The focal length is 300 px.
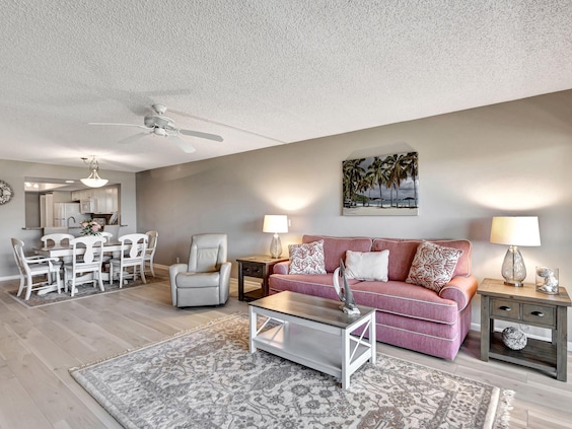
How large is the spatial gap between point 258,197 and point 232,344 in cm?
286

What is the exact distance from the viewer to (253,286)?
5249 mm

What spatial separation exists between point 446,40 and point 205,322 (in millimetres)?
3594

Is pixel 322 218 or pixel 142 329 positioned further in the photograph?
pixel 322 218

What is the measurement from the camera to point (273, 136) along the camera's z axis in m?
4.41

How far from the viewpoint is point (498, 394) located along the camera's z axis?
2.05 meters

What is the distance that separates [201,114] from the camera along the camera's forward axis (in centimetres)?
344

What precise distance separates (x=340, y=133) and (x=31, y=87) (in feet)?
11.1

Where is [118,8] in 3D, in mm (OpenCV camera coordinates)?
(-929, -1145, 1696)

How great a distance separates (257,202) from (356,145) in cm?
206

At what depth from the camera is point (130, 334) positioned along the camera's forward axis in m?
3.28

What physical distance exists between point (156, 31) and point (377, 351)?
3.07m

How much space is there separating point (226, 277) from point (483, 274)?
3162 millimetres

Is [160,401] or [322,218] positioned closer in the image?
[160,401]

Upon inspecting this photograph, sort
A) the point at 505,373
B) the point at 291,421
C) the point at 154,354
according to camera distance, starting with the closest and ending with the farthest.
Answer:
the point at 291,421 < the point at 505,373 < the point at 154,354

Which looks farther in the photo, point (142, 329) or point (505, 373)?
point (142, 329)

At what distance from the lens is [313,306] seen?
265 cm

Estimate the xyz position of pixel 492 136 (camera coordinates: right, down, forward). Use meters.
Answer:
(2.20, -0.83, 3.09)

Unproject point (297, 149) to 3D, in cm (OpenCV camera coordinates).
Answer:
(20, -104, 477)

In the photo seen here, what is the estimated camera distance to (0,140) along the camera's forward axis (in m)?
4.57

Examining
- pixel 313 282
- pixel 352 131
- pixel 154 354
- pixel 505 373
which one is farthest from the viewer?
pixel 352 131

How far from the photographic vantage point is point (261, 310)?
2679mm

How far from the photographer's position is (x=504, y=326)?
9.94ft
